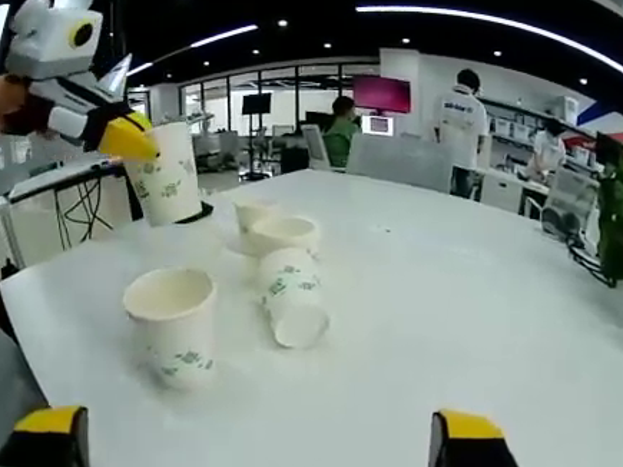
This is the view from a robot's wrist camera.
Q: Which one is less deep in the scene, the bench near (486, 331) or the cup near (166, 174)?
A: cup
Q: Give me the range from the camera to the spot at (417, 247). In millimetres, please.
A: 550
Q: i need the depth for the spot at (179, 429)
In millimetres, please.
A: 175
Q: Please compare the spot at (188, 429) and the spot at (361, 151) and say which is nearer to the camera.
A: spot at (188, 429)
